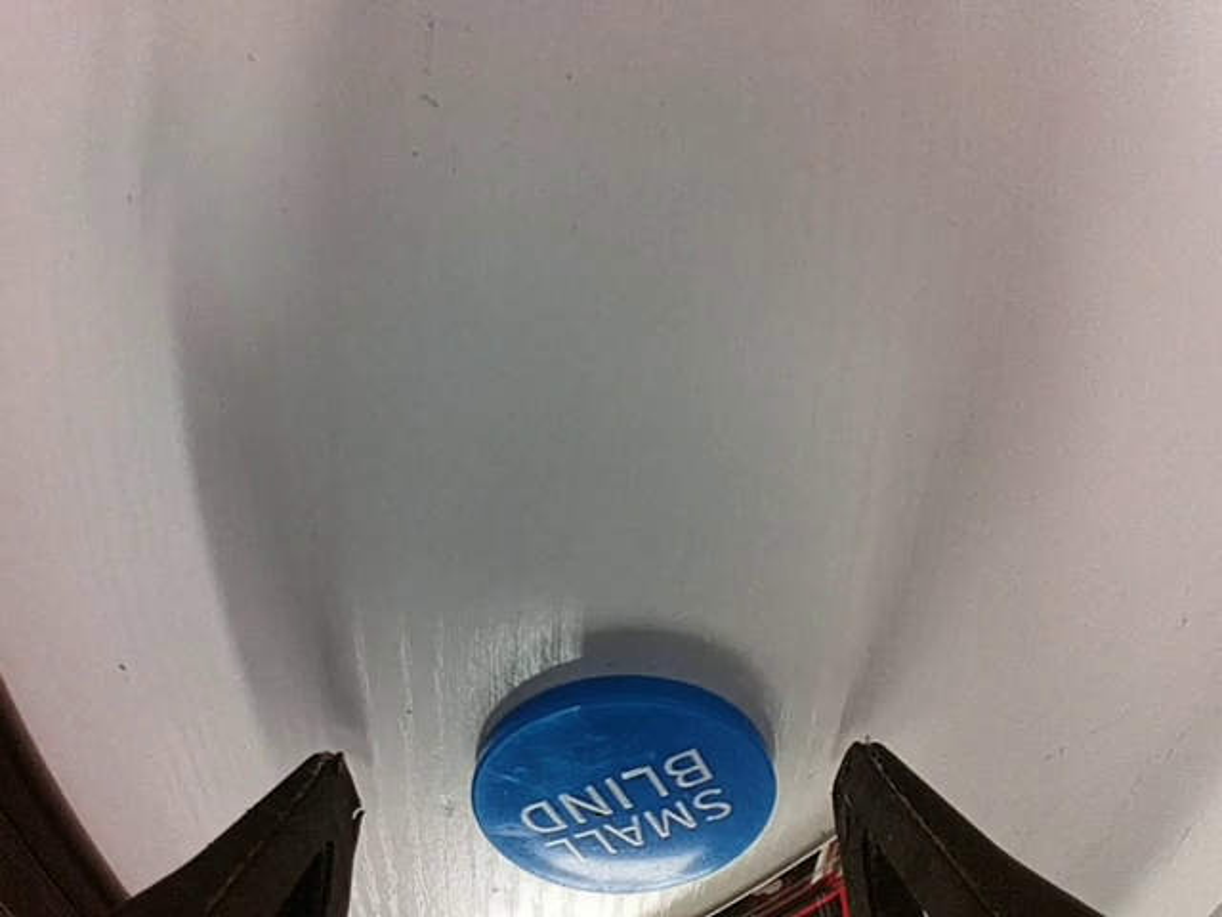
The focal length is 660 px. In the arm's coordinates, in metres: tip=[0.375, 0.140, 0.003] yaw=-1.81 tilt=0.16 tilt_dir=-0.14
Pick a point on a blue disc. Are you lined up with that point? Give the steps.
Blue disc: at (621, 782)
Where the gripper would land: (593, 794)
Offset right in the picture ≈ 0.004 m
Offset up in the picture ≈ 0.003 m
Picture right, in the arm's axes = (cos(yaw), sin(yaw)) = (cos(-1.81), sin(-1.81)) = (-0.237, -0.972)
Picture up, in the arm's axes = (-sin(yaw), cos(yaw)) = (0.972, -0.237)
Move = offset right · picture right + offset up · picture up = 0.004 · (-0.237, -0.972) + 0.003 · (0.972, -0.237) = (0.002, -0.005) m
Target = tip + move = (0.375, 0.140) + (0.002, -0.005) = (0.377, 0.135) m
Length of the move = √(0.002² + (-0.005)²) = 0.005 m
Lined up (within 0.02 m)? 0.005 < 0.02, so yes
